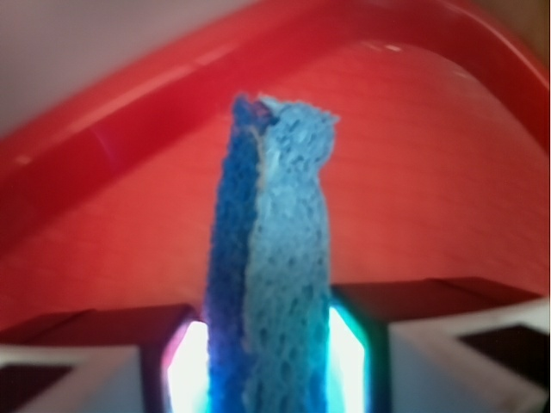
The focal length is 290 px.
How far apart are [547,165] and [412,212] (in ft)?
0.195

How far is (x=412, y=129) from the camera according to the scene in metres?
0.106

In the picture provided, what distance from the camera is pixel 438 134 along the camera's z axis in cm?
10.5

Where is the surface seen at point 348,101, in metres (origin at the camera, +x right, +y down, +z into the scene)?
(0.033, -0.042, 0.108)

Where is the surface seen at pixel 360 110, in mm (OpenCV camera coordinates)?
(38, -38, 107)

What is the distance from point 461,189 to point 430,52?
0.058 metres

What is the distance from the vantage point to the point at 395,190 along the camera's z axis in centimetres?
10.0

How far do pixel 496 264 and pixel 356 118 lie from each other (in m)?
0.072

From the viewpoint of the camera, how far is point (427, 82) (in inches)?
4.28

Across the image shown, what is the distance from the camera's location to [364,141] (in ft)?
0.343

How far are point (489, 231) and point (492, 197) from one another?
0.013 meters

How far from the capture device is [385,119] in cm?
10.7

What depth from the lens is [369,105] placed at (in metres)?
0.108

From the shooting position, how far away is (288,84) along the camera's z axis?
0.355 ft

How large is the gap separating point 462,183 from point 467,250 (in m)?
0.025

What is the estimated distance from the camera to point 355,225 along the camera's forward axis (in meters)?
0.095

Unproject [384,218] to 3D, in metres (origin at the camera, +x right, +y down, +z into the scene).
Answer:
(0.042, 0.003, 0.097)

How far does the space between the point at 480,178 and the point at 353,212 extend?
0.171 feet
